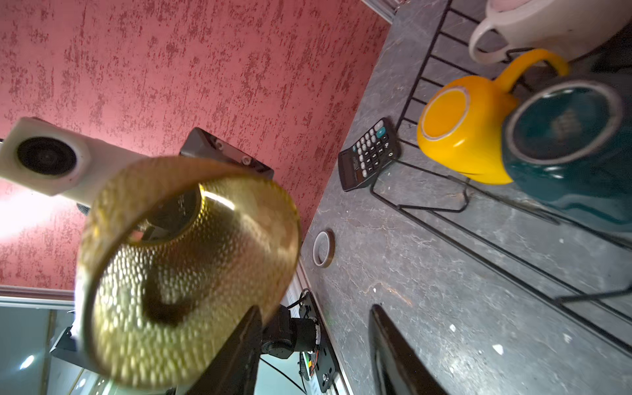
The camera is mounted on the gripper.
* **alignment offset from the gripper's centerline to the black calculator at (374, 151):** right 0.139 m / down 0.056 m
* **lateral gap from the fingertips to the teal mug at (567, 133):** right 0.146 m
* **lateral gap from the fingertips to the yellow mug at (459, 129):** right 0.136 m
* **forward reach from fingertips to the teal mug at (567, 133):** 0.063 m
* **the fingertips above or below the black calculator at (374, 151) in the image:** below
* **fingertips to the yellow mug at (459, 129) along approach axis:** 0.140 m
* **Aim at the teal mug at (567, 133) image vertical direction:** up
